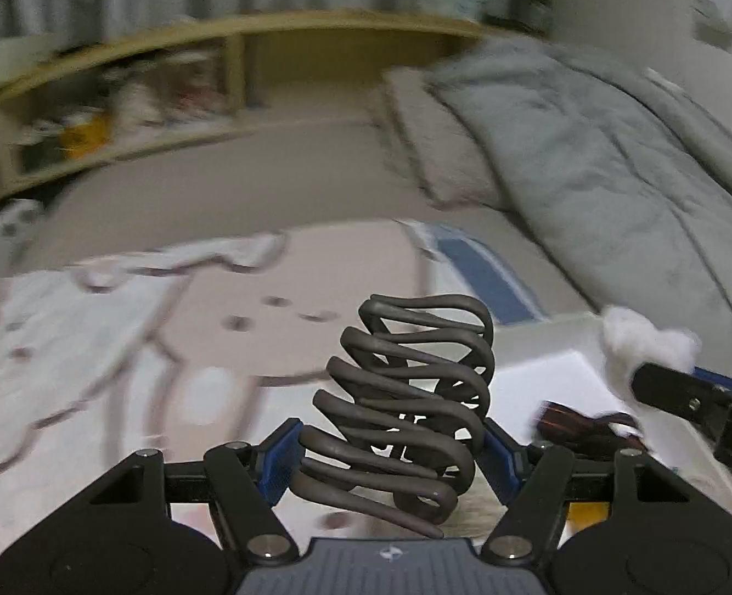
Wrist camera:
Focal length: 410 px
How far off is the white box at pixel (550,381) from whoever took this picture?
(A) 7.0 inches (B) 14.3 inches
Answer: B
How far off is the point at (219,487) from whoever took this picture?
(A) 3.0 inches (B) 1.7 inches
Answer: A
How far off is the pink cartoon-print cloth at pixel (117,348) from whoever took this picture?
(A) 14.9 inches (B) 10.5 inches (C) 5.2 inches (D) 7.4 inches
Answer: A
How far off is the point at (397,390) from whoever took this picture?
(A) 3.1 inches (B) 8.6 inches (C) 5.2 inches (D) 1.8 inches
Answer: C
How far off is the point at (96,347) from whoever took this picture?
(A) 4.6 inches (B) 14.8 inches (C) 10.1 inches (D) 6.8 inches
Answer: B
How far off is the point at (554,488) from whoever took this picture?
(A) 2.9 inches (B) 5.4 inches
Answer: A
